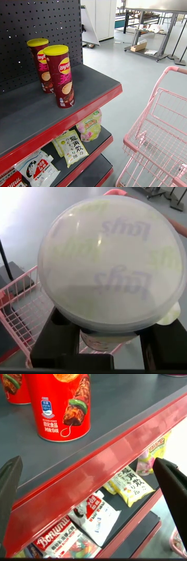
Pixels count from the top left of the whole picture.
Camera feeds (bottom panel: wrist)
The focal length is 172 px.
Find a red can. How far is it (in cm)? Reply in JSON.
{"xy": [61, 405], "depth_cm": 16.6}
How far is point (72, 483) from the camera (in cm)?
17.0
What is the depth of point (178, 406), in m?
0.280
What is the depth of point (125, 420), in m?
0.225
